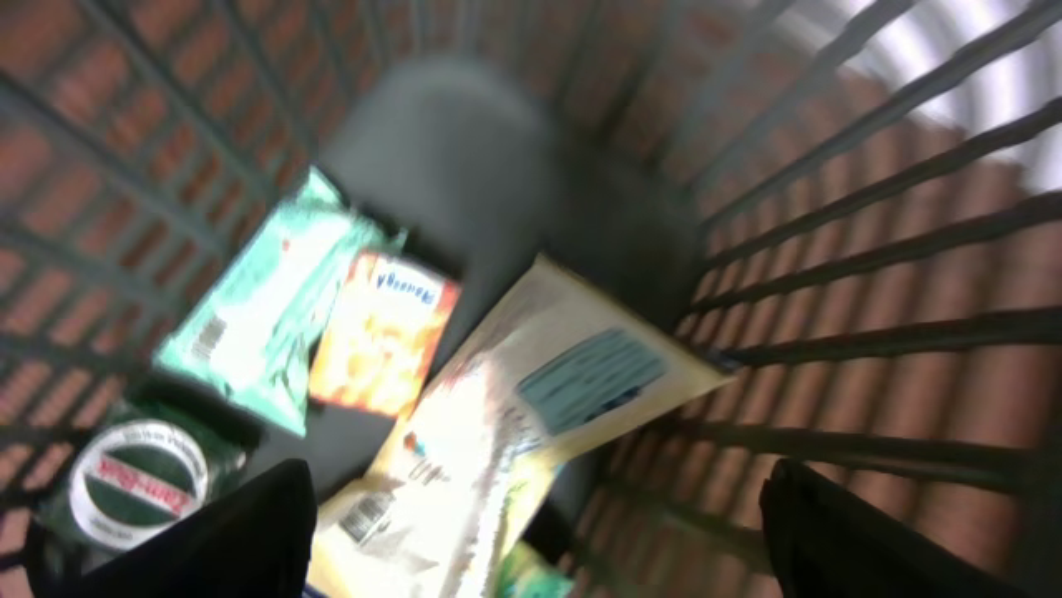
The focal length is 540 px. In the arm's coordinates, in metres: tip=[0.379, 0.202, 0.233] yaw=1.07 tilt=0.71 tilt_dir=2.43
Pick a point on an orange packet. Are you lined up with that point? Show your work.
Orange packet: at (395, 299)
Spot straight below the gripper: (471, 453)
Gap right in the image ≈ -0.039 m
Gap up in the image ≈ 0.072 m
Image right, in the arm's axes = (cos(yaw), sin(yaw)) = (cos(1.07), sin(1.07)) = (0.480, 0.877)
Image up, in the arm's axes = (-sin(yaw), cos(yaw)) = (-0.877, 0.480)
Move = gap right × image right + gap up × image up = -0.039 × (0.480, 0.877) + 0.072 × (-0.877, 0.480) = (-0.082, 0.000) m
Goal = tip + move = (0.379, 0.202) + (-0.082, 0.000) = (0.297, 0.202) m
Distance to move = √((-0.082)² + 0.000²) = 0.082 m
Lined up (within 0.02 m)? 0.082 ≥ 0.02, so no
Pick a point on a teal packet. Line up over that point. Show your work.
Teal packet: at (244, 338)
Spot straight below the gripper: (471, 453)
Gap right in the image ≈ -0.111 m
Gap up in the image ≈ 0.052 m
Image right, in the arm's axes = (cos(yaw), sin(yaw)) = (cos(1.07), sin(1.07)) = (0.480, 0.877)
Image up, in the arm's axes = (-sin(yaw), cos(yaw)) = (-0.877, 0.480)
Move = gap right × image right + gap up × image up = -0.111 × (0.480, 0.877) + 0.052 × (-0.877, 0.480) = (-0.099, -0.072) m
Goal = tip + move = (0.379, 0.202) + (-0.099, -0.072) = (0.280, 0.130) m
Distance to move = √((-0.099)² + (-0.072)²) = 0.122 m
Lined up before moving (within 0.02 m)? 0.122 ≥ 0.02, so no
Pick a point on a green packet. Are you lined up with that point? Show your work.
Green packet: at (156, 465)
Spot straight below the gripper: (471, 453)
Gap right in the image ≈ -0.143 m
Gap up in the image ≈ -0.008 m
Image right, in the arm's axes = (cos(yaw), sin(yaw)) = (cos(1.07), sin(1.07)) = (0.480, 0.877)
Image up, in the arm's axes = (-sin(yaw), cos(yaw)) = (-0.877, 0.480)
Move = gap right × image right + gap up × image up = -0.143 × (0.480, 0.877) + (-0.008) × (-0.877, 0.480) = (-0.062, -0.129) m
Goal = tip + move = (0.379, 0.202) + (-0.062, -0.129) = (0.317, 0.073) m
Distance to move = √((-0.062)² + (-0.129)²) = 0.143 m
Lined up (within 0.02 m)? 0.143 ≥ 0.02, so no
